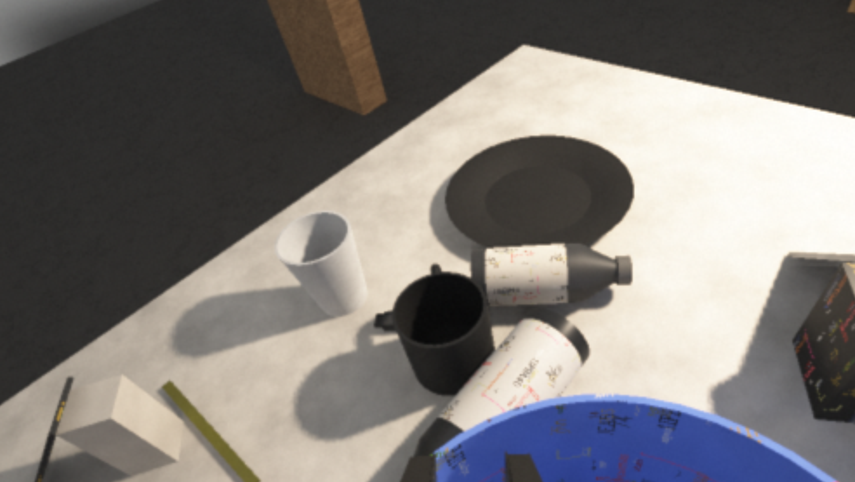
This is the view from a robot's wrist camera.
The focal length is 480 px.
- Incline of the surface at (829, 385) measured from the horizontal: 90 deg
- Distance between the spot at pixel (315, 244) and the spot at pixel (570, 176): 13.2 in
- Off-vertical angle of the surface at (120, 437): 0 deg
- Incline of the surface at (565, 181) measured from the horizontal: 0 deg
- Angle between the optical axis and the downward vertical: 48 deg
